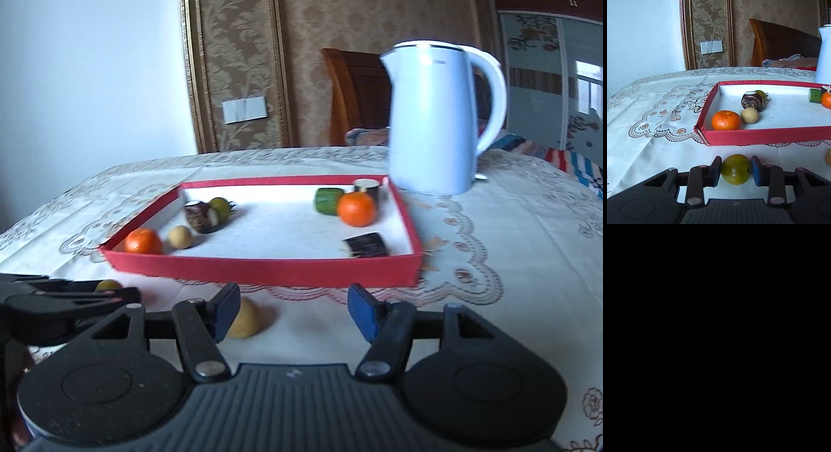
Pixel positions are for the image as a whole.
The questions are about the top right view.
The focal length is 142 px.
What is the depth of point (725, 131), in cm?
18.3
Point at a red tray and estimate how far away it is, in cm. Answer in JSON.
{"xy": [787, 134], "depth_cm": 19.0}
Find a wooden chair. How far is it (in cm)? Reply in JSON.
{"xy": [781, 43], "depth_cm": 126.1}
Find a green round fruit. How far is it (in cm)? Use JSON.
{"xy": [736, 171], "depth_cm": 13.2}
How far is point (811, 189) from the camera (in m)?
0.06
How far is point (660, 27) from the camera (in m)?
0.67
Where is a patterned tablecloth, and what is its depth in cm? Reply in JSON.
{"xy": [652, 113], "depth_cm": 30.2}
